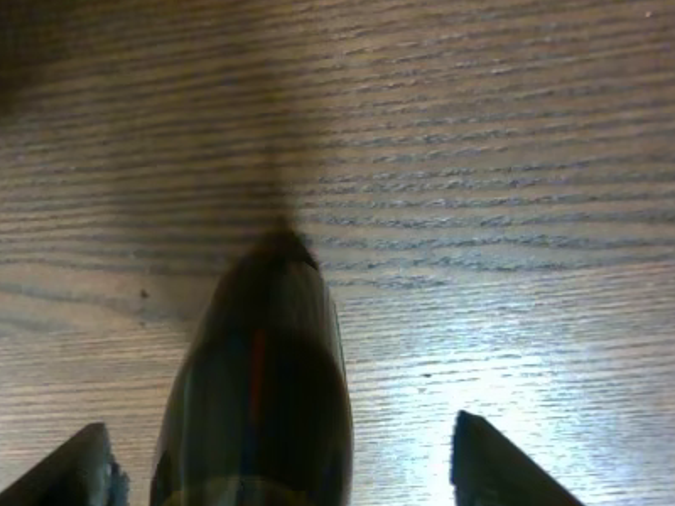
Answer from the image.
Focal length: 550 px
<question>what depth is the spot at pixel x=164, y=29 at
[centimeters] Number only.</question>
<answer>13.1</answer>
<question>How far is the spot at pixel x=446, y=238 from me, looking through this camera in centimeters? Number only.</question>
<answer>15.2</answer>
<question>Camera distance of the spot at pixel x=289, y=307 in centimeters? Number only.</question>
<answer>11.4</answer>
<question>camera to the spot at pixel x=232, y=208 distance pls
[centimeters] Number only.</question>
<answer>14.5</answer>
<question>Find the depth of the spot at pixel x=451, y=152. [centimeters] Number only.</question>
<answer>14.6</answer>
